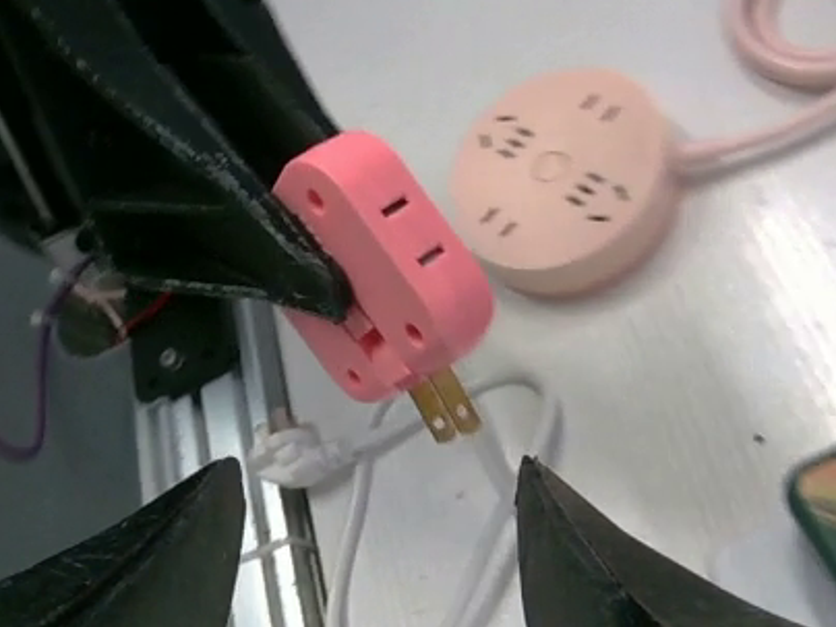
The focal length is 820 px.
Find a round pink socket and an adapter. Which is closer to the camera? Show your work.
Round pink socket: pixel (565, 176), depth ≈ 35.0 cm
Adapter: pixel (385, 290), depth ≈ 17.5 cm
Comparison: 17.5 < 35.0
Answer: adapter
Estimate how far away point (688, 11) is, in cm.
38.0
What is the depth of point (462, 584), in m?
0.345
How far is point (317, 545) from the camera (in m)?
0.389
